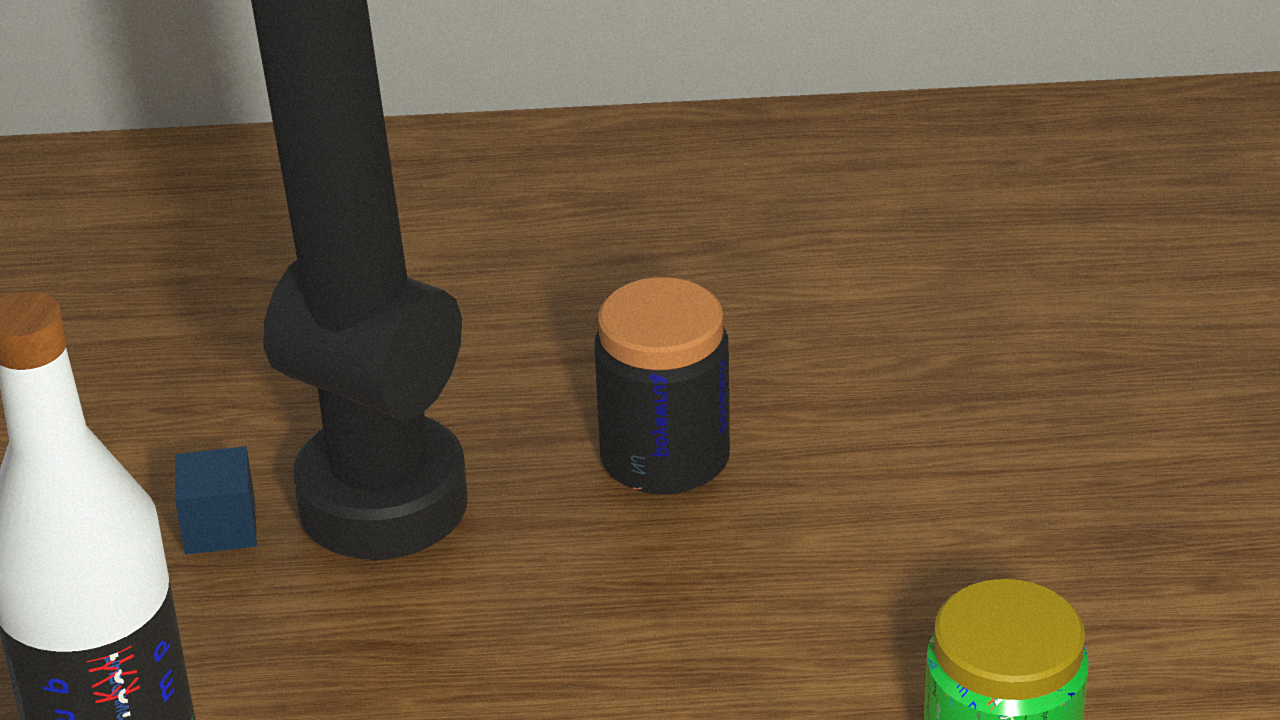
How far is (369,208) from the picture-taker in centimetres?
129.3

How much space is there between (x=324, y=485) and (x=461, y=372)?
15.5 centimetres

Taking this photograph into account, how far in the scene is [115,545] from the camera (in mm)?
1128

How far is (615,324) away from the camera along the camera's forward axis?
1398 mm

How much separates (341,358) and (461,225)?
326 millimetres

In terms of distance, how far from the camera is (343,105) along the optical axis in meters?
1.25

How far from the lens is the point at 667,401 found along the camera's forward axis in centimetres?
139.7

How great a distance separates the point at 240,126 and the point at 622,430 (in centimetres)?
45.4

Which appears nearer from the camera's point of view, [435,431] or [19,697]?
[19,697]

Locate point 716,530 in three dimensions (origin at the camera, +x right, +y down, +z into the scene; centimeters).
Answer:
(4.0, 9.0, 142.0)

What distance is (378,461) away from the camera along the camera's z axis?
4.556 ft

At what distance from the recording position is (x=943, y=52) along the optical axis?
1741 millimetres

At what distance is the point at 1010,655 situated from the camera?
120.0 cm

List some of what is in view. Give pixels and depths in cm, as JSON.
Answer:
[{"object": "jar", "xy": [1006, 655], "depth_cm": 120.0}]

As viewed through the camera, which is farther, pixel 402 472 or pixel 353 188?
pixel 402 472

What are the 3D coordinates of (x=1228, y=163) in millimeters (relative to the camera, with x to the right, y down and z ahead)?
(367, -123, 1678)

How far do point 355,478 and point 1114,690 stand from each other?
401 millimetres

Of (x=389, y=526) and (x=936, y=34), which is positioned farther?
(x=936, y=34)
